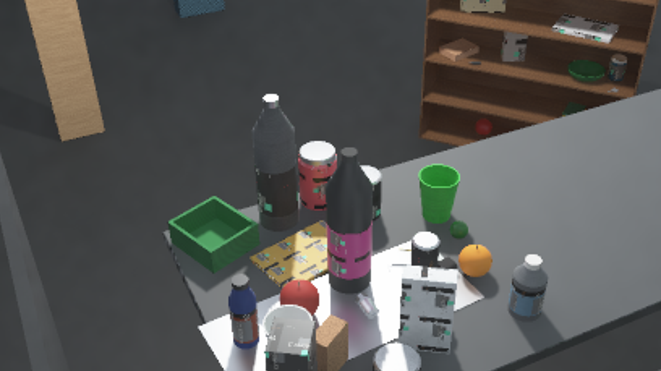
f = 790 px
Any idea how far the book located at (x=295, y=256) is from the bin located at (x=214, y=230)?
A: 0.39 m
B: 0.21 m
B: 0.21 m
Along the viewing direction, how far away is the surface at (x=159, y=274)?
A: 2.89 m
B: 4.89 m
A: 2.89 m
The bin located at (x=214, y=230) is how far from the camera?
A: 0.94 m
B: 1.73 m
B: 1.73 m
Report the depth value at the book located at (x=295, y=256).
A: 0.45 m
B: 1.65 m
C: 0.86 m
B: 1.65 m
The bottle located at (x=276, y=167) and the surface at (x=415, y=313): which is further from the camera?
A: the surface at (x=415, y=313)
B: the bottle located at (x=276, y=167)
B: the bottle located at (x=276, y=167)
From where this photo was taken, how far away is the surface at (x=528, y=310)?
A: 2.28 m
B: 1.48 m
B: 1.48 m
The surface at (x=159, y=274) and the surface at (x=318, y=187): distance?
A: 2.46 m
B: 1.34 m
B: 1.34 m
